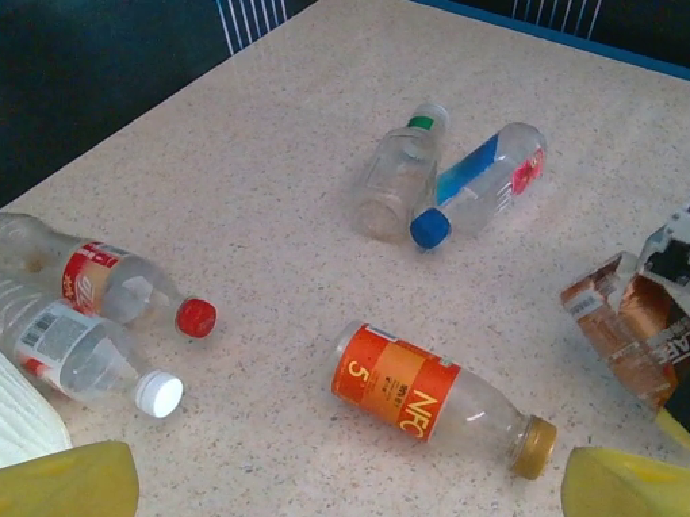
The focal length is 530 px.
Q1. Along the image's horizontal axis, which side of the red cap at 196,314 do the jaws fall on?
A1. right

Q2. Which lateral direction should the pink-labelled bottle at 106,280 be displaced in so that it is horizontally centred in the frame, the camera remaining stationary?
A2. right

